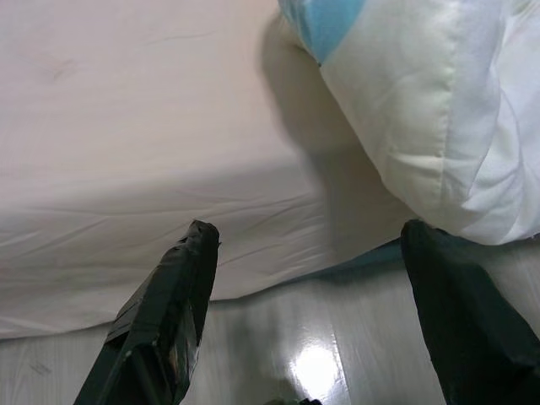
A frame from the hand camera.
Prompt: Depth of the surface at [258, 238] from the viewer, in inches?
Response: 11.1 in

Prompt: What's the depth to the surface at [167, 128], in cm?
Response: 24.7 cm

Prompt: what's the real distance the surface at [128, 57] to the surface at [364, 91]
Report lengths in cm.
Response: 19.5 cm

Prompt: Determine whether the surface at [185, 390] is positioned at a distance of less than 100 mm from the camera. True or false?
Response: true

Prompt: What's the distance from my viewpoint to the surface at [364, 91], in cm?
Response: 17.6 cm

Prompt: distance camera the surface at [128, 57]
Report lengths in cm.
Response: 27.2 cm

